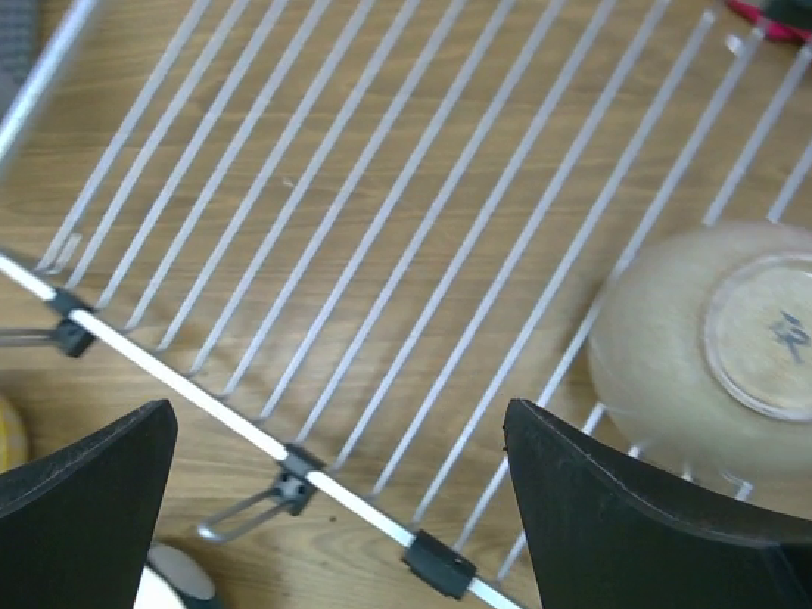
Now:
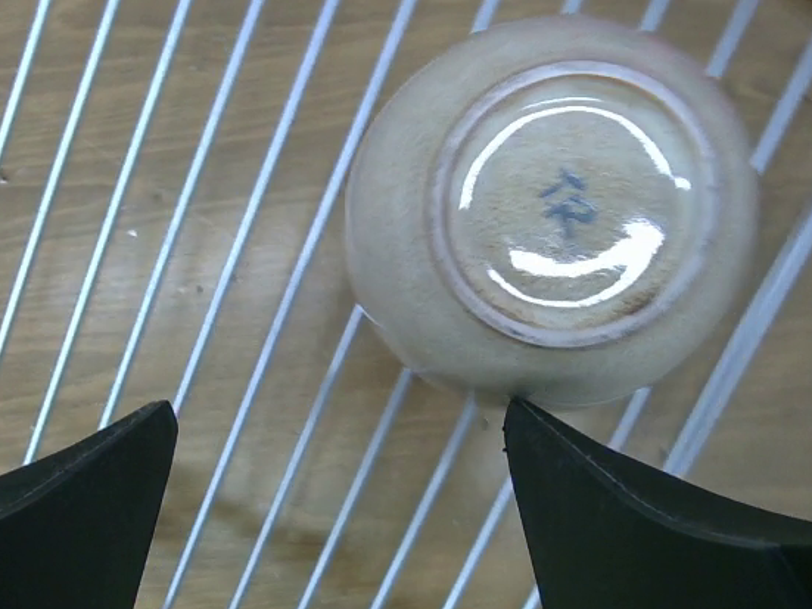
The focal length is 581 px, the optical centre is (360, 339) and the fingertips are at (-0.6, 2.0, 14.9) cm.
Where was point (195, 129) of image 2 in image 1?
[449, 162]
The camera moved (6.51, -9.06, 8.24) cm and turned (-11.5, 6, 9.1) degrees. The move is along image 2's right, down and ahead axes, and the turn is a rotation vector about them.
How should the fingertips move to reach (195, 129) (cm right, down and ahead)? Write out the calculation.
Match in image 1: (449, 162)
Lens distortion: small
Without the rotation = (449, 162) rotated by (11.5, -6, -9.1) degrees = (352, 19)
Disparity in x = 352 - 195 = 157 px
Pixels from centre = 352 - 360 = -8 px
Depth = (focal length * move right - pixels from centre * move ahead) / disparity = (581 * 6.51 - (-8) * 8.24) / 157 = (3782.31 - (-65.92)) / 157 = 3848.23 / 157 = 24.5 cm
Right of the camera = (x - centre x) * depth / focal length = (195 - 360) * 24.5 / 581 = -7.0 cm
Down from the camera = (y - centre y) * depth / focal length = (129 - 339) * 24.5 / 581 = -8.9 cm
Offset = (right, down, depth) - fingertips = (-7.0, -8.9, 24.5) - (-0.6, 2.0, 14.9) = (-6.4, -10.9, 9.6) cm
If I closed now, would that point be between the fingertips? no
